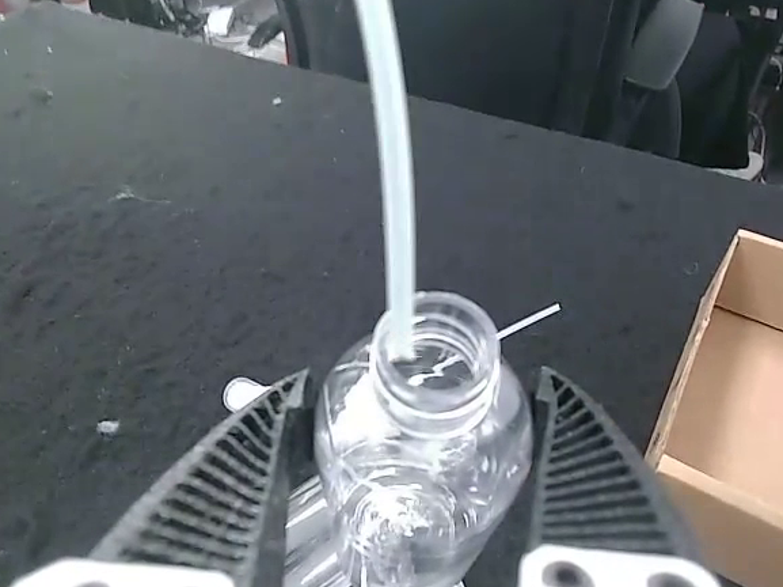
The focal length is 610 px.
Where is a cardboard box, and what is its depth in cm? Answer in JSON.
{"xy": [760, 397], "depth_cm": 29.6}
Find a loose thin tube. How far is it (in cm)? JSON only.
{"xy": [525, 321], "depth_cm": 33.3}
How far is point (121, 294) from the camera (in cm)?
35.1
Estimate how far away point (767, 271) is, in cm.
30.4
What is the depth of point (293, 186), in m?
0.41
